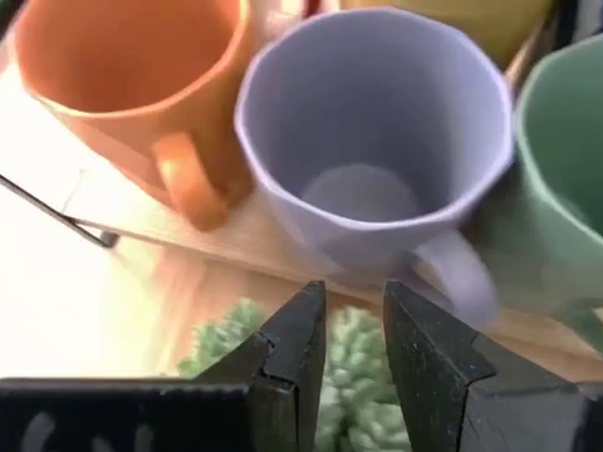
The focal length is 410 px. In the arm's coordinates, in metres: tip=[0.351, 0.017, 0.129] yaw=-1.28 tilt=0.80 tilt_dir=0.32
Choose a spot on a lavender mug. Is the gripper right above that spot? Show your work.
Lavender mug: pixel (372, 119)
Where the gripper would land: (357, 321)
Error right in the image ~ 0.012 m
Error up in the image ~ 0.099 m
Image right, in the arm's axes = (cos(yaw), sin(yaw)) = (cos(-1.28), sin(-1.28)) = (0.287, -0.958)
Image up, in the arm's axes = (-sin(yaw), cos(yaw)) = (0.958, 0.287)
Move = error right * image right + error up * image up = 0.012 * (0.287, -0.958) + 0.099 * (0.958, 0.287) = (0.098, 0.017) m
New position = tip + move = (0.351, 0.017) + (0.098, 0.017) = (0.449, 0.034) m
Length of the move = sqrt(0.098**2 + 0.017**2) = 0.099 m
Lined up (within 0.02 m)? 0.099 >= 0.02, so no
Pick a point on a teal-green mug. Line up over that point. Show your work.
Teal-green mug: pixel (573, 261)
Where the gripper would land: (357, 321)
Error right in the image ~ 0.066 m
Error up in the image ~ 0.014 m
Image right, in the arm's axes = (cos(yaw), sin(yaw)) = (cos(-1.28), sin(-1.28)) = (0.287, -0.958)
Image up, in the arm's axes = (-sin(yaw), cos(yaw)) = (0.958, 0.287)
Move = error right * image right + error up * image up = 0.066 * (0.287, -0.958) + 0.014 * (0.958, 0.287) = (0.032, -0.059) m
New position = tip + move = (0.351, 0.017) + (0.032, -0.059) = (0.383, -0.042) m
Length of the move = sqrt(0.032**2 + (-0.059)**2) = 0.067 m
Already lined up (within 0.02 m)? 0.067 >= 0.02, so no
